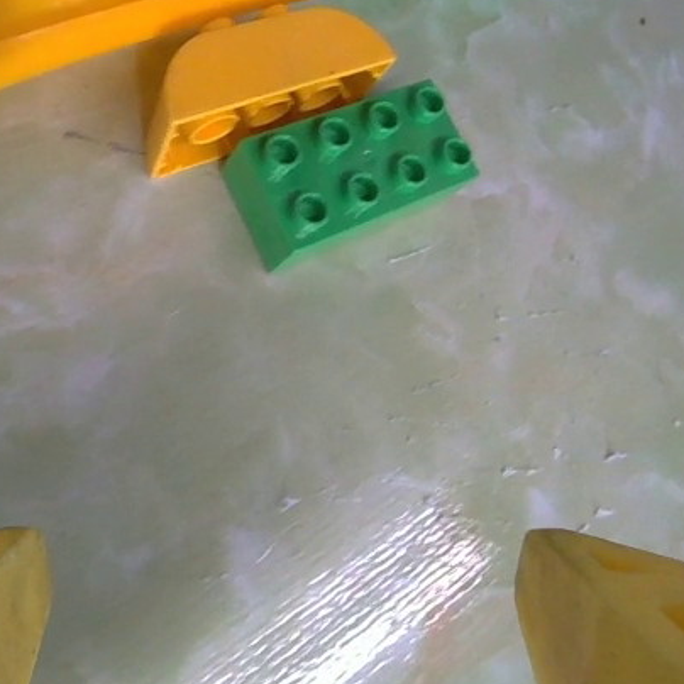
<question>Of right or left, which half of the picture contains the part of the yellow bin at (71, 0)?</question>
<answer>left</answer>
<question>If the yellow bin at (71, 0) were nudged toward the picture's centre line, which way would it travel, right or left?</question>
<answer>right</answer>
